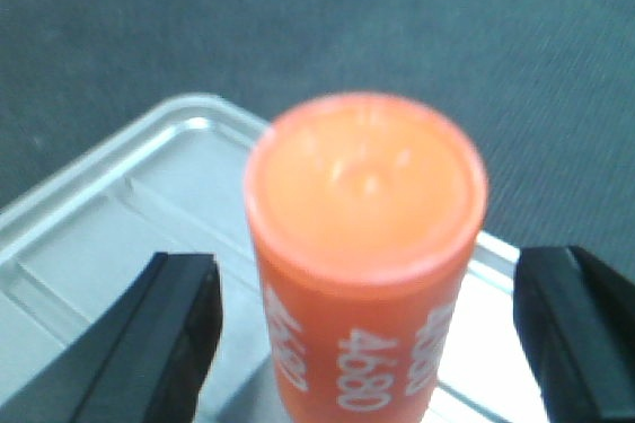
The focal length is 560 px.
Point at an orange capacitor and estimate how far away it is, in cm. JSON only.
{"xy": [367, 186], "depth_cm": 10.0}
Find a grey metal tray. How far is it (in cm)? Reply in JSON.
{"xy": [159, 188], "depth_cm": 20.0}
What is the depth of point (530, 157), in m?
0.220
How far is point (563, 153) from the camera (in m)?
0.222
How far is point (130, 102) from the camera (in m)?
0.235
